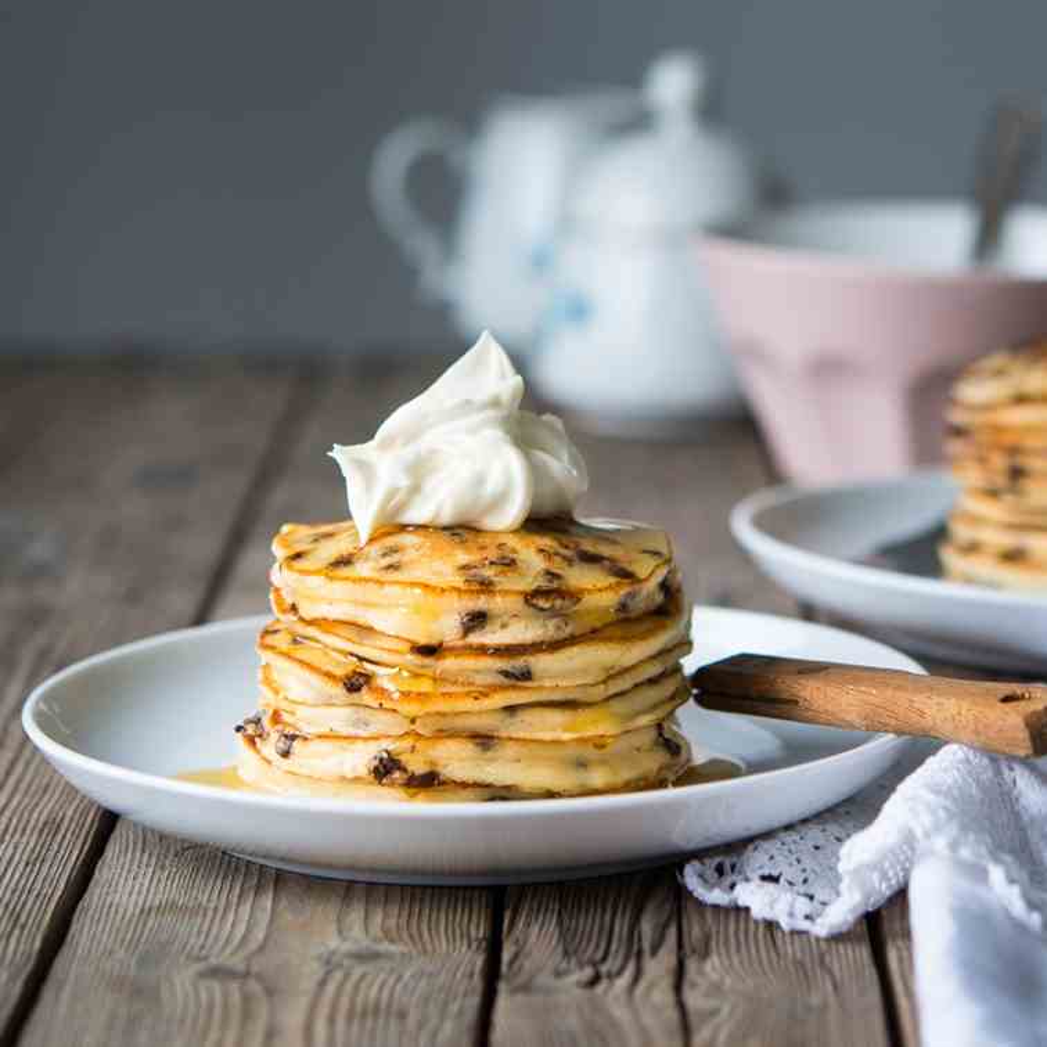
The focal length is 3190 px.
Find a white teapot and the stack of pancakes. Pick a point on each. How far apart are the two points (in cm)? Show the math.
White teapot: pixel (646, 269), depth: about 132.7 cm
Stack of pancakes: pixel (470, 665), depth: about 69.4 cm
Gap in the image plane: about 15.0 cm
Depth gap = 132.7 - 69.4 = 63.3 cm
Straight-line distance = sqrt(gap in the image plane^2 + depth gap^2) = sqrt(15.0^2 + 63.3^2) = 65.1 cm
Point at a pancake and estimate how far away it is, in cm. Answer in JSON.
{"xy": [482, 759], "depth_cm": 69.8}
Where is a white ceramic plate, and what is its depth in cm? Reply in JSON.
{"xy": [431, 844], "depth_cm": 66.6}
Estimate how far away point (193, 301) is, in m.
1.686
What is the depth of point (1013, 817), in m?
0.717
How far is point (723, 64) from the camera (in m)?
1.627
